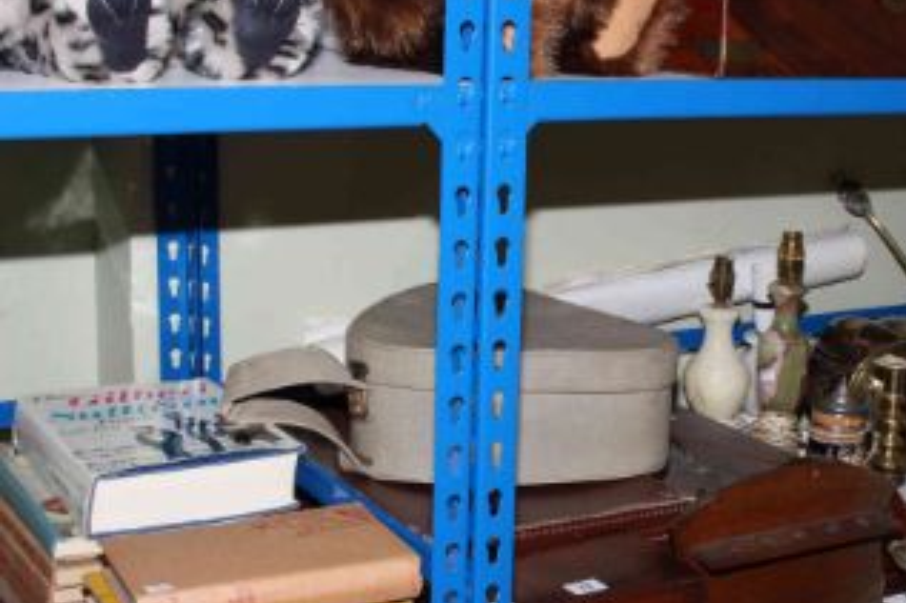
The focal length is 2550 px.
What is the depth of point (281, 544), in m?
1.91
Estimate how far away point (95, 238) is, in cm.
227.2
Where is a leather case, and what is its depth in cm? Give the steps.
Position in the image: (558, 392)
Edge pixels: (227, 381), (667, 398)
Size in pixels = sqrt((667 - 227)**2 + (398 - 381)**2) = 440 px
True size ~ 35.4 cm
Distance from the camera = focal length * true size / size in pixels = 2550 * 35.4 / 440 = 205.2 cm
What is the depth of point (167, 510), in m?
1.96
